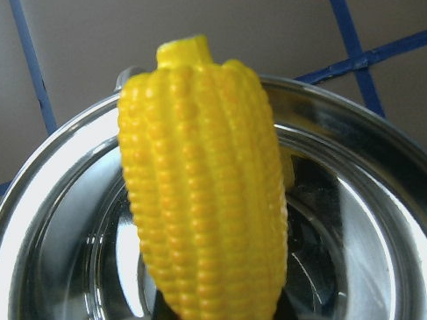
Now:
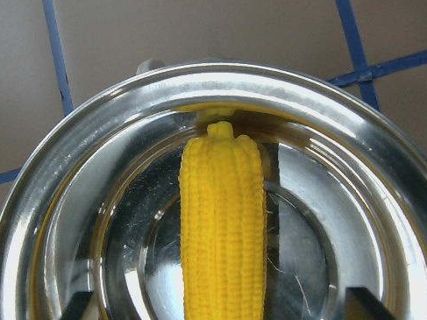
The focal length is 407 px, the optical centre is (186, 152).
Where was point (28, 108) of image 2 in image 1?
[6, 119]
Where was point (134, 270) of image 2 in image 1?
[133, 287]
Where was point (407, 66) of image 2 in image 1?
[404, 49]
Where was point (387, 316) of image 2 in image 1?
on the gripper
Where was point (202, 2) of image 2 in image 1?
out of view
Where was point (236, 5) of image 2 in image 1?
out of view
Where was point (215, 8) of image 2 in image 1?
out of view
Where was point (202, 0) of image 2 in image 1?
out of view
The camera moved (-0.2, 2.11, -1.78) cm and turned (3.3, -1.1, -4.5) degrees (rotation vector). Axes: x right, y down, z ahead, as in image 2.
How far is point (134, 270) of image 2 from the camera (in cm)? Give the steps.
In image 1: (133, 287)
Lens distortion: small
Corrected for the turn = (133, 287) rotated by (-3.3, 1.1, 4.5) degrees = (128, 309)
Disparity in y = 309 - 270 = 39 px
Pixels from centre = 309 - 152 = 157 px
Depth = (focal length · move down - pixels from centre · move ahead) / disparity = (407 · 2.11 - 157 · (-1.78)) / 39 = (858.77 - (-279.46)) / 39 = 1138.23 / 39 = 29.2 cm
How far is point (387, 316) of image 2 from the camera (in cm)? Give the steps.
In image 1: it moves with the camera, so can't triangulate
Depth by eye ≈ 12.2 cm
